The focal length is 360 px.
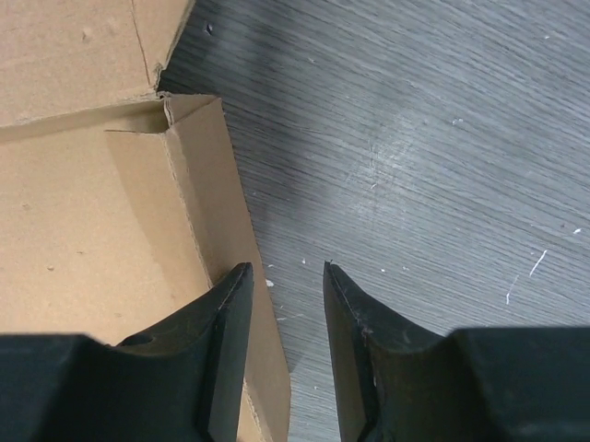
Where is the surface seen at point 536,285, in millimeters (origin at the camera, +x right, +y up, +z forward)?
(142, -35, 207)

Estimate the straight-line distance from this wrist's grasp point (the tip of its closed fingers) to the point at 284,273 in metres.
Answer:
0.06

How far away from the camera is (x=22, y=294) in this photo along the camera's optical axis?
213mm

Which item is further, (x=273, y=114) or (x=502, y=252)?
(x=502, y=252)

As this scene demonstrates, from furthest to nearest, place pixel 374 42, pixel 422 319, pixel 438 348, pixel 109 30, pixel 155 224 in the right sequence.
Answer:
pixel 422 319
pixel 155 224
pixel 374 42
pixel 109 30
pixel 438 348

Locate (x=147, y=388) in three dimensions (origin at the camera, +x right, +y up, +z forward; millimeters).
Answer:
(-20, -23, 50)

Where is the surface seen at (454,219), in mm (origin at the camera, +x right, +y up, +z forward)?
(86, 3, 189)

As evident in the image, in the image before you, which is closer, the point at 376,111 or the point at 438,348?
the point at 438,348

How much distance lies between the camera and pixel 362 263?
202mm

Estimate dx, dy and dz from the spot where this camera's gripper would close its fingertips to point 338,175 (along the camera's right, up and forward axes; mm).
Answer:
(26, 42, 30)

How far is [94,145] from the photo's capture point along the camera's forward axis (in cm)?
17.0

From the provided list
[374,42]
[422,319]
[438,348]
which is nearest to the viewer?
[438,348]

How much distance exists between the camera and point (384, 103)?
6.44 inches

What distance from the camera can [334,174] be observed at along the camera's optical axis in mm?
179

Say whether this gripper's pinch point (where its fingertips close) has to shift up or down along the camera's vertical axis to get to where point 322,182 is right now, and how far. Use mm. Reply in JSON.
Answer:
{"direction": "up", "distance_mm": 39}

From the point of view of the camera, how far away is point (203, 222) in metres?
0.13

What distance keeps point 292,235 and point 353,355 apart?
0.12 m

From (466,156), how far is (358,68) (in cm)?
6.8

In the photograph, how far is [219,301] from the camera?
10.0cm

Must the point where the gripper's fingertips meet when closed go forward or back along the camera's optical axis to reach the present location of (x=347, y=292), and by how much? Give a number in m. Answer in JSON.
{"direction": "back", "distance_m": 0.043}

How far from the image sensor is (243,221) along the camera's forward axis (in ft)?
0.59

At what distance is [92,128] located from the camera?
0.547 feet

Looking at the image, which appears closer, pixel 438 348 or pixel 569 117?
pixel 438 348

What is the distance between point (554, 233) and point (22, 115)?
0.24m

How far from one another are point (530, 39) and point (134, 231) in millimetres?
205

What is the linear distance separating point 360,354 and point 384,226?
0.431 feet

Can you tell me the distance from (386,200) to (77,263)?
173 mm
